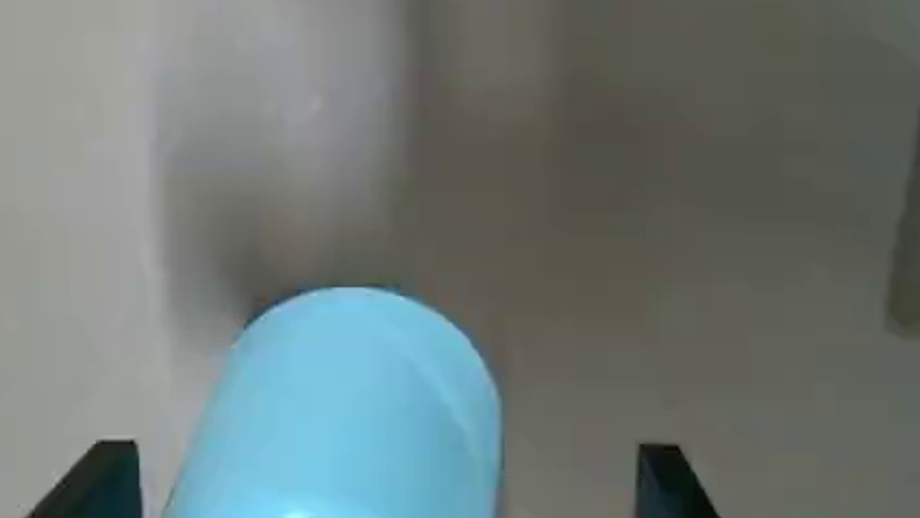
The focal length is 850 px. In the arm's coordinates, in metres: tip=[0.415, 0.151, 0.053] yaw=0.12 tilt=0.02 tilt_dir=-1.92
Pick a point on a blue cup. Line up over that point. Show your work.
Blue cup: at (322, 508)
Where the gripper would land: (394, 459)
Error right in the image ~ -0.008 m
Error up in the image ~ 0.006 m (measured parallel to the ground, though from here the point appears below the landing spot)
Image right, in the arm's axes = (cos(yaw), sin(yaw)) = (cos(0.12), sin(0.12)) = (0.993, 0.120)
Image up, in the arm's axes = (-sin(yaw), cos(yaw)) = (-0.120, 0.993)
Move = error right * image right + error up * image up = -0.008 * (0.993, 0.120) + 0.006 * (-0.120, 0.993) = (-0.009, 0.005) m
New position = tip + move = (0.415, 0.151) + (-0.009, 0.005) = (0.406, 0.156) m
Length of the move = sqrt((-0.009)**2 + 0.005**2) = 0.010 m
Already lined up (within 0.02 m)? 0.010 < 0.02, so yes
